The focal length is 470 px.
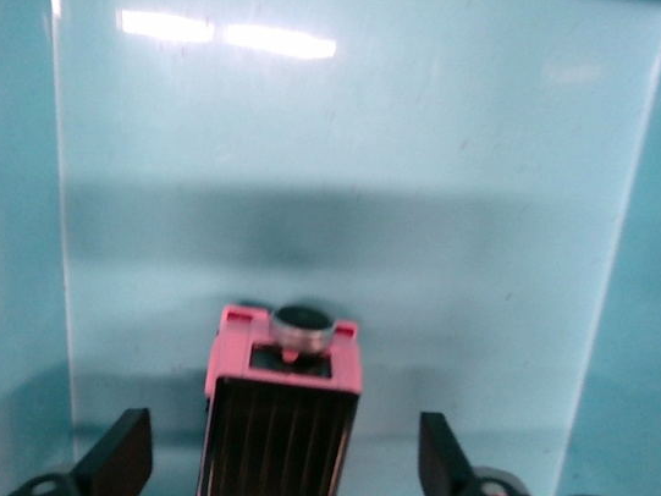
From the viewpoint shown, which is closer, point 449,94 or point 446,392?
point 449,94

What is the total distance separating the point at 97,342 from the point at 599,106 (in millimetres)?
213

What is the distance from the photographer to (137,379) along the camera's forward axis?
7.29 inches

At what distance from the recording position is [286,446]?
14.8 centimetres

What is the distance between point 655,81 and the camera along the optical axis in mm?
181

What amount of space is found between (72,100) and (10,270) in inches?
2.38

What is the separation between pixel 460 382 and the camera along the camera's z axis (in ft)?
0.671

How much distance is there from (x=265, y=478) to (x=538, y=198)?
0.473ft

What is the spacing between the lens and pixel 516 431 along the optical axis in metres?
0.214

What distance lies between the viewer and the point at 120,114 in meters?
0.161

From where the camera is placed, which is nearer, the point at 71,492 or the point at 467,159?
the point at 71,492

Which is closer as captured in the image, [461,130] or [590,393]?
[461,130]

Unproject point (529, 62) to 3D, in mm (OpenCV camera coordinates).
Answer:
(73, -68, 174)

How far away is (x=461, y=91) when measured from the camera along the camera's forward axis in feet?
0.569

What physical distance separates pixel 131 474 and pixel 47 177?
0.324 feet

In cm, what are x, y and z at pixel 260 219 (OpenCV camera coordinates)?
(-2.6, -1.1, 17.6)

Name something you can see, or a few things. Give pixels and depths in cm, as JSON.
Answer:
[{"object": "pink jeep toy", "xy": [282, 428], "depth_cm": 14.6}, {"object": "round dark spare wheel", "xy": [303, 323], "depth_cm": 16.4}]

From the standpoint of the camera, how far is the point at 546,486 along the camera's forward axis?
22.4 centimetres
